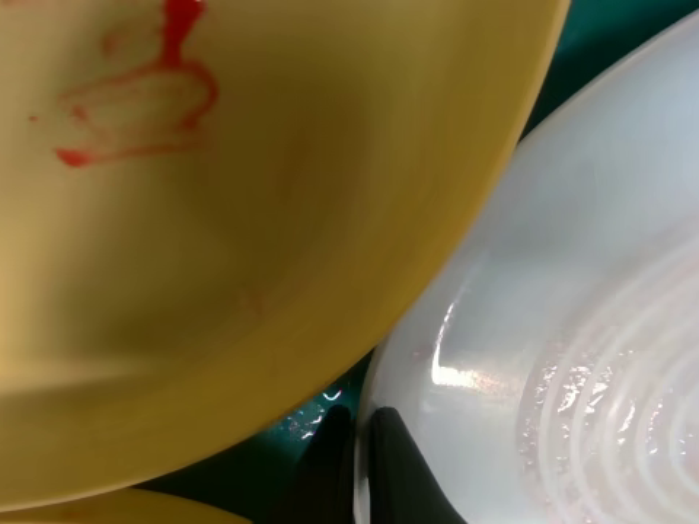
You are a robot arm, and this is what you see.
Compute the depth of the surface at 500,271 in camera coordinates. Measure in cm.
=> I'd estimate 9.8 cm.
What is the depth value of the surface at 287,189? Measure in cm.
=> Maybe 8.7 cm.
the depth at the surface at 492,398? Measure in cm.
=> Estimated at 10.8 cm.
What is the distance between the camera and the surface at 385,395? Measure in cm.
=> Around 10.3 cm.
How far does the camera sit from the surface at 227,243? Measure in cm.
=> The surface at 227,243 sits about 9.1 cm away.
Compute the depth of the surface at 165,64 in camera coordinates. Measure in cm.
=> Roughly 8.0 cm from the viewpoint.
